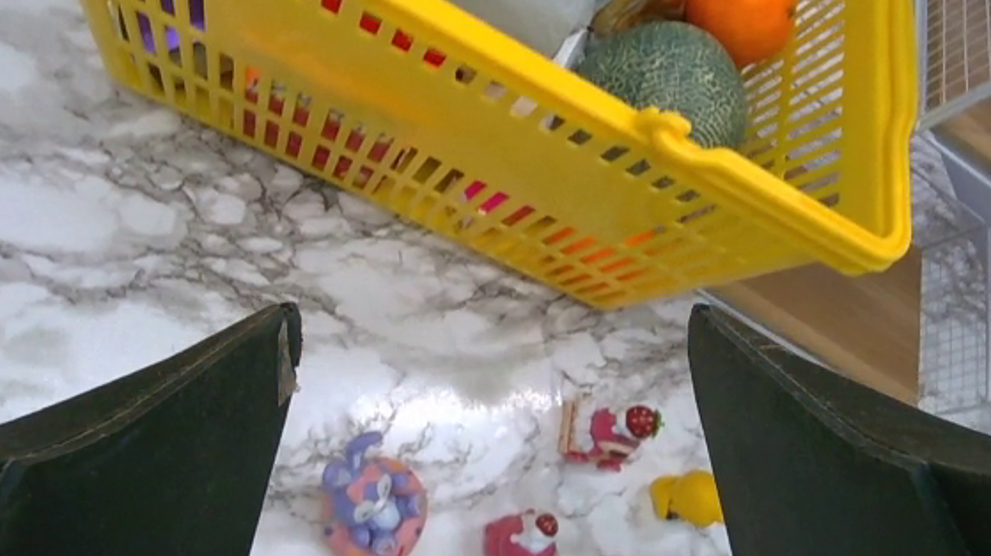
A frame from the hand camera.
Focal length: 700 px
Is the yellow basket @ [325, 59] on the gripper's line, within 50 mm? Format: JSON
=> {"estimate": false}
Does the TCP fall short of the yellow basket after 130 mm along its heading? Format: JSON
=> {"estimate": true}
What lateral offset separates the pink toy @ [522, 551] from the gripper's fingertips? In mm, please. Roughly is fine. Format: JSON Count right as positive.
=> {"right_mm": 7}
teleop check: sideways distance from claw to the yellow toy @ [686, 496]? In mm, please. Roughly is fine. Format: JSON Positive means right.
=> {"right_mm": 120}
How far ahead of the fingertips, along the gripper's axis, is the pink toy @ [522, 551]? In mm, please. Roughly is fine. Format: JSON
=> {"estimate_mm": 31}
